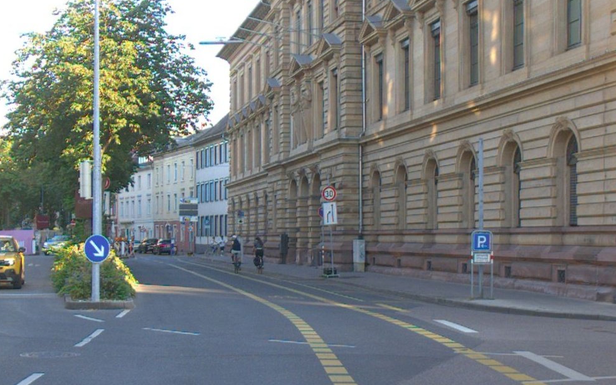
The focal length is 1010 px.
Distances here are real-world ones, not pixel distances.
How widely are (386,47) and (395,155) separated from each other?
15.6ft

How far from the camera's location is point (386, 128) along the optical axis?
143 feet

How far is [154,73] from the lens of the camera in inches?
1452

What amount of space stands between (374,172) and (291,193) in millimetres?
14347

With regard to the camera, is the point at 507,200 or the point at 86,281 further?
the point at 507,200

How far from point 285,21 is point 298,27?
5.89 ft

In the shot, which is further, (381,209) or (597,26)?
(381,209)

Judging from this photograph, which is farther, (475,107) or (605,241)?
(475,107)

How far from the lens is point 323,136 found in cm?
5336

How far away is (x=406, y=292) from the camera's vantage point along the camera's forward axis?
3063 cm

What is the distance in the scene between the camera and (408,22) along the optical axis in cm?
4035

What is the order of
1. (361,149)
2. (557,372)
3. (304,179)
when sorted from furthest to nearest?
(304,179)
(361,149)
(557,372)

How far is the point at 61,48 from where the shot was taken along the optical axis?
33.4 metres

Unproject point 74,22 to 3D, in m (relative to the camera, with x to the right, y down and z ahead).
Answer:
(-7.91, -5.48, 34.33)

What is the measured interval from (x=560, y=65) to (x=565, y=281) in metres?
5.64

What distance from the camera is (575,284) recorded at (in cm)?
2685

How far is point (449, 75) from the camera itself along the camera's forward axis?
36.7 m

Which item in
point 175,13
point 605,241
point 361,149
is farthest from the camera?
point 361,149

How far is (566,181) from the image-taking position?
28555 mm

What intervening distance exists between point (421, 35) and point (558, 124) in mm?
12518

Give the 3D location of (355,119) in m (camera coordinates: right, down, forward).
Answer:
(2.15, -3.20, 46.61)

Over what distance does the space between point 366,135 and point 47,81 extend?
1641 centimetres

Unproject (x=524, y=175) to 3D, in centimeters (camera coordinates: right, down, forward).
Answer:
(636, -47, 3018)
